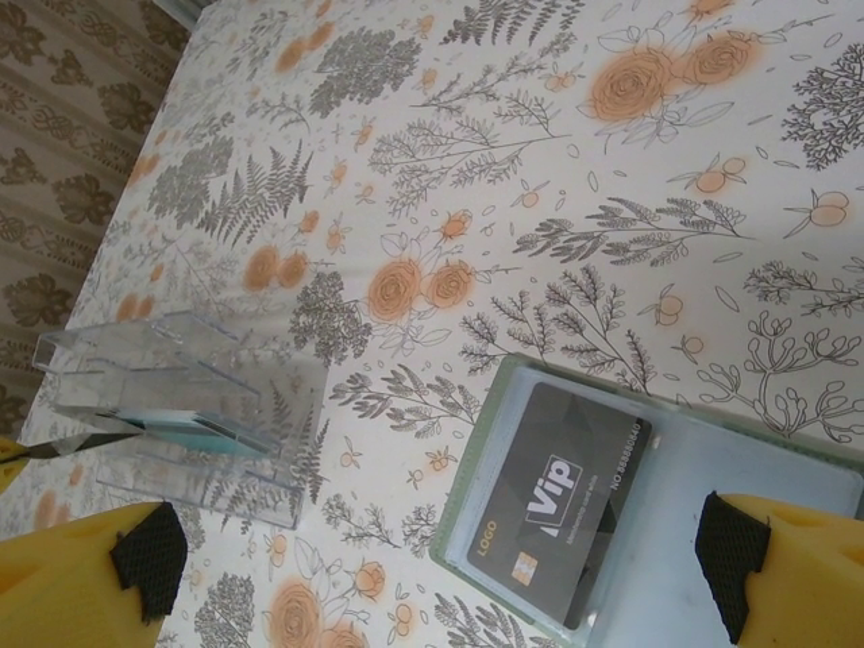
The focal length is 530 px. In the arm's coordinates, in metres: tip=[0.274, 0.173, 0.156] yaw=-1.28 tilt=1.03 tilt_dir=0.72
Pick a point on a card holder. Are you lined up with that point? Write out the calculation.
Card holder: pixel (729, 473)
Where the gripper would land if lowered straight down: (647, 549)
Gap right in the image: about 0.034 m
Gap up in the image: about 0.023 m
Image right, in the arm's axes = (cos(yaw), sin(yaw)) = (cos(-1.28), sin(-1.28)) = (0.287, -0.958)
Image up, in the arm's axes = (-sin(yaw), cos(yaw)) = (0.958, 0.287)
Move = gap right * image right + gap up * image up = 0.034 * (0.287, -0.958) + 0.023 * (0.958, 0.287) = (0.032, -0.026) m
Goal = tip + move = (0.274, 0.173) + (0.032, -0.026) = (0.306, 0.147) m
Length of the move = sqrt(0.032^2 + (-0.026)^2) = 0.041 m
Lined up (within 0.02 m)? 0.041 >= 0.02, so no
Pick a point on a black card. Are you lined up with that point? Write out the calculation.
Black card: pixel (560, 520)
Where the gripper would land if lowered straight down: (647, 549)
Gap right in the image: about -0.032 m
Gap up in the image: about 0.013 m
Image right, in the arm's axes = (cos(yaw), sin(yaw)) = (cos(-1.28), sin(-1.28)) = (0.287, -0.958)
Image up, in the arm's axes = (-sin(yaw), cos(yaw)) = (0.958, 0.287)
Move = gap right * image right + gap up * image up = -0.032 * (0.287, -0.958) + 0.013 * (0.958, 0.287) = (0.003, 0.034) m
Goal = tip + move = (0.274, 0.173) + (0.003, 0.034) = (0.277, 0.207) m
Length of the move = sqrt(0.003^2 + 0.034^2) = 0.034 m
Lined up (within 0.02 m)? 0.034 >= 0.02, so no
